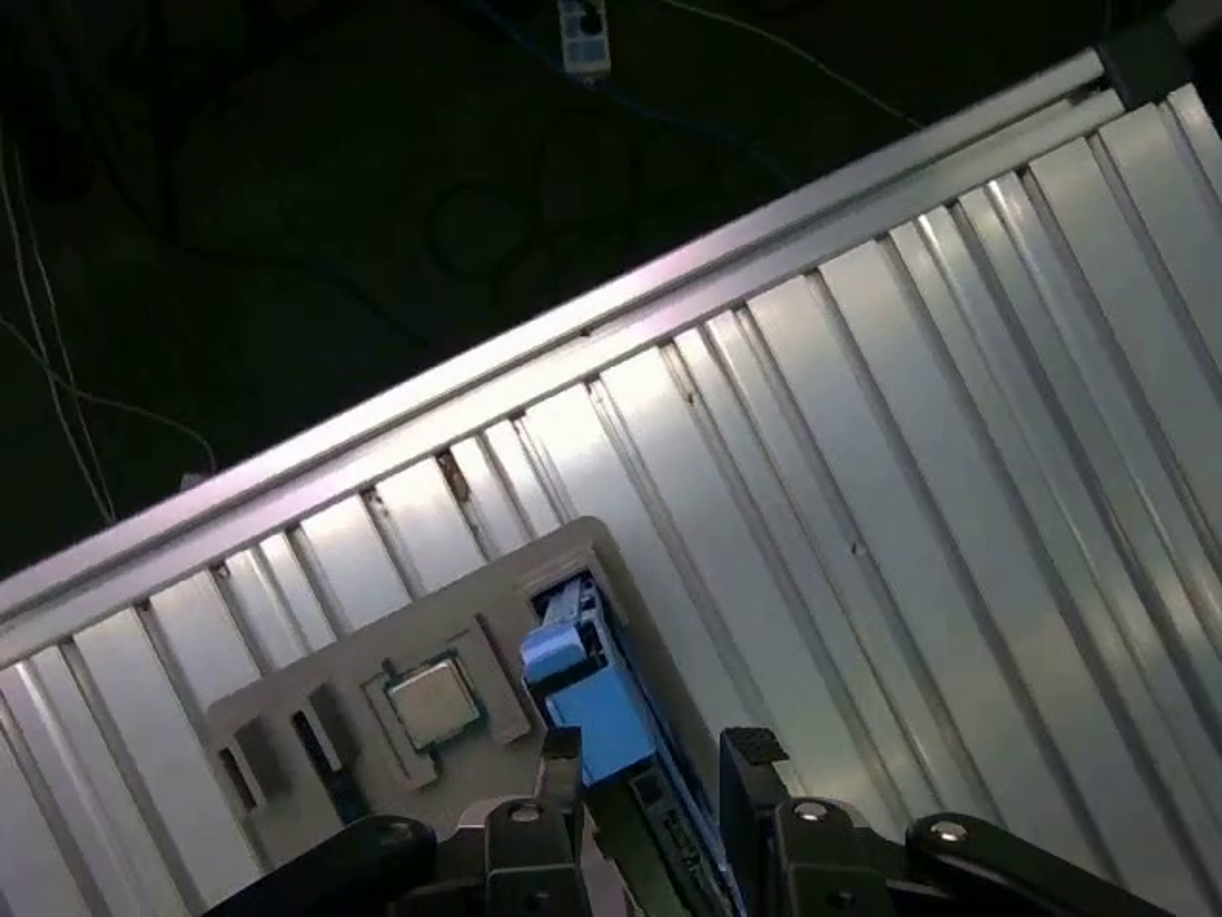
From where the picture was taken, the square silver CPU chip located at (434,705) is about 33.8cm away.
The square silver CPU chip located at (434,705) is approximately 3.3cm in width.
